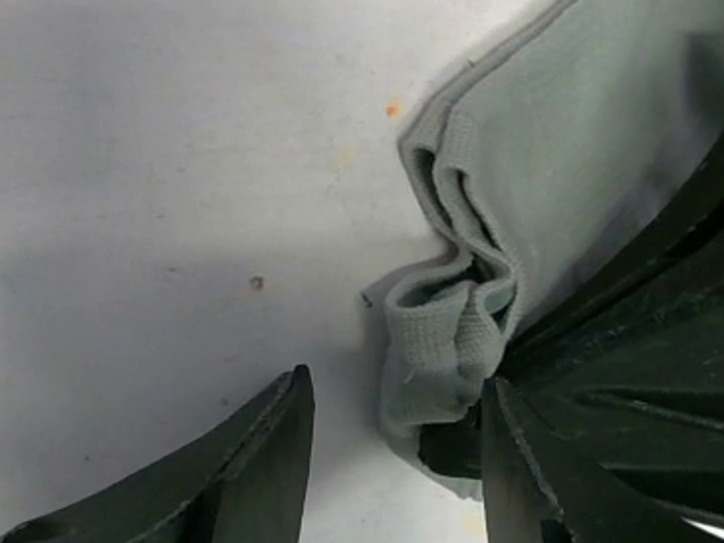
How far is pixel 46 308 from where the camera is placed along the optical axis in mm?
125

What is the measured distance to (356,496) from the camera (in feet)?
0.561

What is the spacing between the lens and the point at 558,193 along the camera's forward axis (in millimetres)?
178

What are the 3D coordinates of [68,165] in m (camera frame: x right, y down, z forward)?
(-0.044, -0.016, 0.122)

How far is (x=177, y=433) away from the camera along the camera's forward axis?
5.60 inches

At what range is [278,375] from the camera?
15.2cm

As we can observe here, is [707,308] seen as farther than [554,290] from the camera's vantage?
No

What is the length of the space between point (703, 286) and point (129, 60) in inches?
4.22

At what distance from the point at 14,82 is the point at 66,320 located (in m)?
0.037

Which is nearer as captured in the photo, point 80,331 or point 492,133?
point 80,331

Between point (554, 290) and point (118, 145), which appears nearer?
point (118, 145)

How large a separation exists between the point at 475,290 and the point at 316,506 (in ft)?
0.188

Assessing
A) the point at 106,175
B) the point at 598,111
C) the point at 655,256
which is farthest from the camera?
the point at 598,111

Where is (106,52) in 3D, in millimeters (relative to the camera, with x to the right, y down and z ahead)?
(-38, -33, 122)

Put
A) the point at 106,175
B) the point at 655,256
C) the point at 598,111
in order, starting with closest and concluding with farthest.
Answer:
1. the point at 106,175
2. the point at 655,256
3. the point at 598,111

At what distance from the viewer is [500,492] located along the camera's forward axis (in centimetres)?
9.3

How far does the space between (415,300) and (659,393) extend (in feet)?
0.179

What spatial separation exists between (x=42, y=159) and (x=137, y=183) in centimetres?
1.5

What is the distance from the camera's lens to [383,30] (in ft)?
0.490

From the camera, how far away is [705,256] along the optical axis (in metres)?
0.145

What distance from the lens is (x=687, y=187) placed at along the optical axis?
6.37 inches

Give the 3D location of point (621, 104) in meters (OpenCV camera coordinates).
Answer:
(0.062, -0.040, 0.183)

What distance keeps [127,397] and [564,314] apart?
0.088 metres
